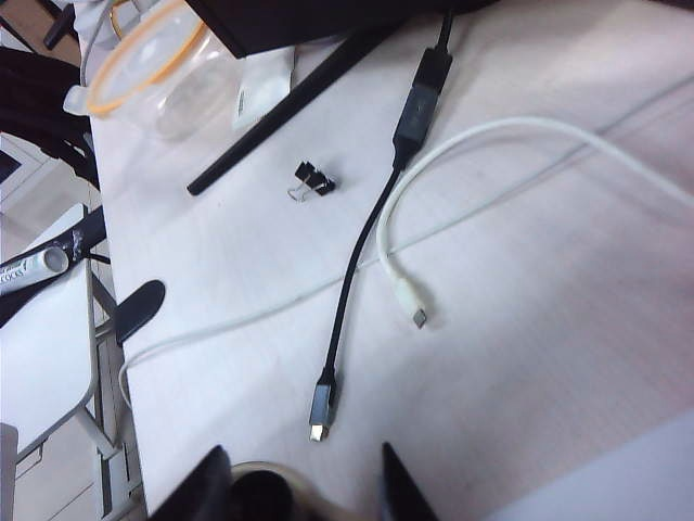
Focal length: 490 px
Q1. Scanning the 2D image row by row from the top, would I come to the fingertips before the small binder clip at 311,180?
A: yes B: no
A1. B

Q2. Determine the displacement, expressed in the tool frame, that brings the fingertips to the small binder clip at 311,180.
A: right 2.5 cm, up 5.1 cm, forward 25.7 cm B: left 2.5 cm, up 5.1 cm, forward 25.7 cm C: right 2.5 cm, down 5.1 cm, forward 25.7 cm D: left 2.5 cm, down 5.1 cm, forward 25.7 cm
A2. D

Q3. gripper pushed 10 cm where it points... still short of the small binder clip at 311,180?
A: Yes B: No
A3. A

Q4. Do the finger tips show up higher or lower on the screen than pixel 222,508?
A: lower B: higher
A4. B

